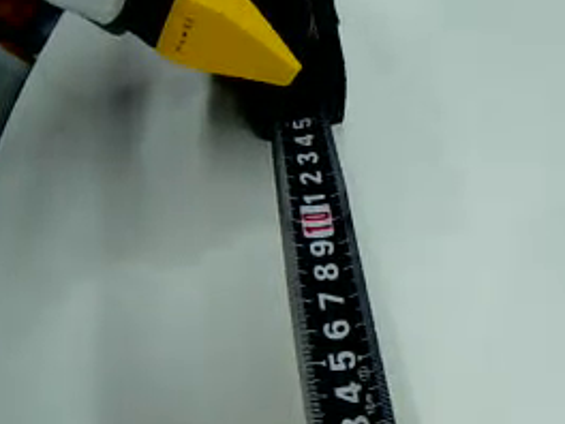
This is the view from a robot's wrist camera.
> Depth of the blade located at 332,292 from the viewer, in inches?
5.1 in
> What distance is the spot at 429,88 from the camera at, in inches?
7.5 in
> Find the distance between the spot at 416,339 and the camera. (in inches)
5.3 in
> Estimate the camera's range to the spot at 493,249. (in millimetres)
143 mm
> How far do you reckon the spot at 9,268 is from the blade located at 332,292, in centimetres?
17.7 cm
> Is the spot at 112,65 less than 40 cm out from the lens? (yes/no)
Yes
